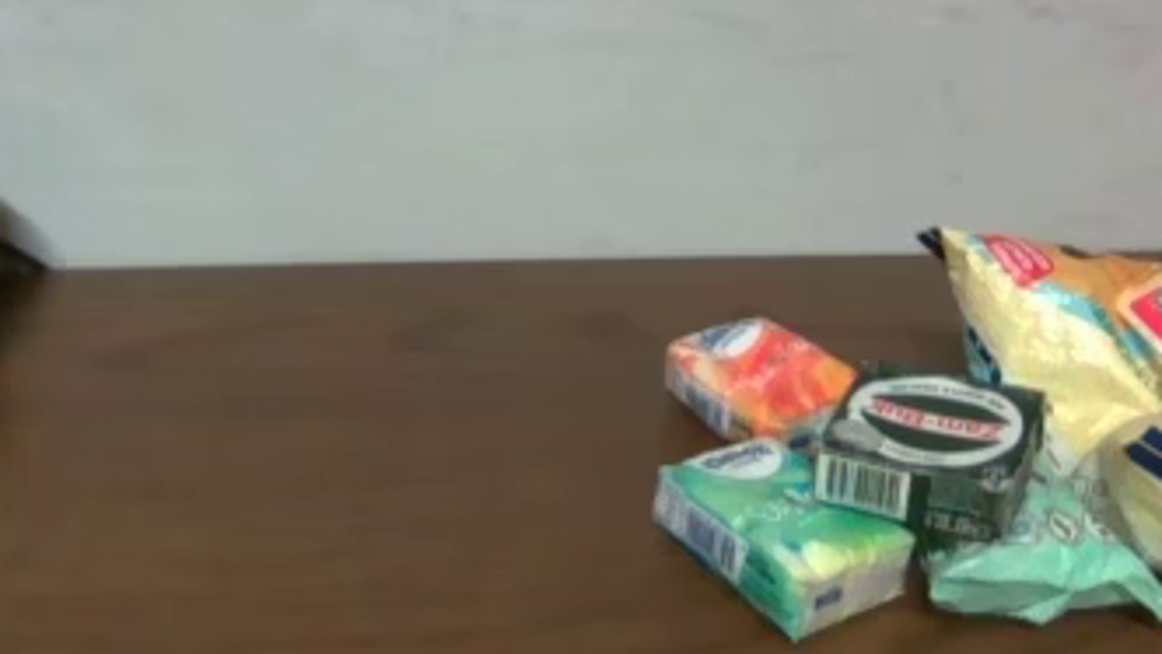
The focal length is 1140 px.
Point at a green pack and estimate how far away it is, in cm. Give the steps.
Pixel: (813, 557)
Edge pixels: (699, 459), (874, 604)
Apparent size = √((874 - 699)² + (604 - 459)²) = 227 px
Actual size ≈ 7.6 cm
Distance = focal length × actual size / apparent size = 1140 × 7.6 / 227 = 38.2 cm
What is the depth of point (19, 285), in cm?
58.4
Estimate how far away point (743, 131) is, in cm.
58.3
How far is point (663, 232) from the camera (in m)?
0.611
